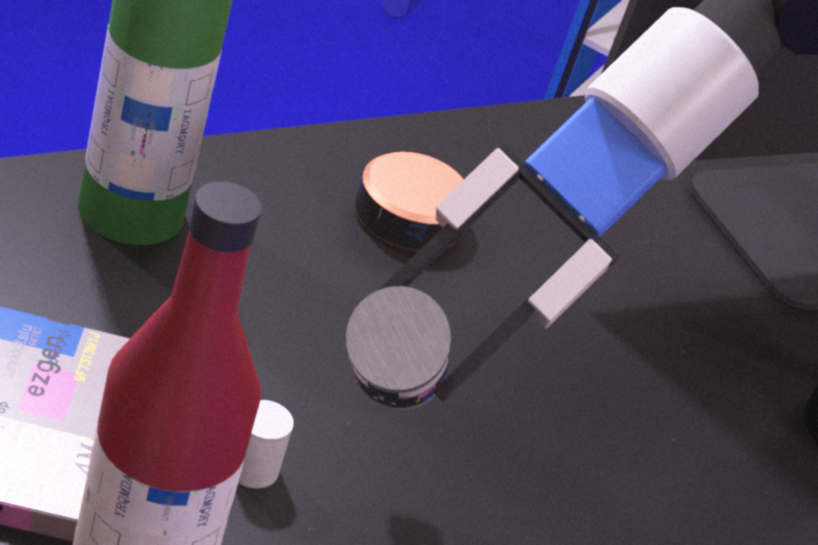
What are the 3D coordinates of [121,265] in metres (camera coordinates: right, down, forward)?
(-0.198, -0.005, 1.189)

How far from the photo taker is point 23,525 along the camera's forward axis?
98.9 centimetres

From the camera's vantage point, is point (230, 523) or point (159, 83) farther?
point (159, 83)

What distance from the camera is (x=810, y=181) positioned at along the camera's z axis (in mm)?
1486

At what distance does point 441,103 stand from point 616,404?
79.63 inches

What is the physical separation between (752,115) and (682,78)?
32.8 centimetres

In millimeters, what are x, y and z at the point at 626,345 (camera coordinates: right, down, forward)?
(160, 53, 1264)

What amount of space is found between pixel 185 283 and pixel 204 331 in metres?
0.026

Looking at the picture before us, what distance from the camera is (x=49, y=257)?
3.858ft

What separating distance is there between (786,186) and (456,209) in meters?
0.564

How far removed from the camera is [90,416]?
104.7cm

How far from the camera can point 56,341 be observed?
3.572ft

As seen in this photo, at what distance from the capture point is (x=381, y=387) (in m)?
0.917

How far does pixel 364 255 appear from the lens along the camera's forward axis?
126.6 cm

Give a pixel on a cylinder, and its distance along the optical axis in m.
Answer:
(267, 445), 1.038 m

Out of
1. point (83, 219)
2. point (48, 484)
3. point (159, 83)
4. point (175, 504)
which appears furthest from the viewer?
point (83, 219)

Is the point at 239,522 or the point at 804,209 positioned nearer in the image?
the point at 239,522

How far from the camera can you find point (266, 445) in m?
1.038
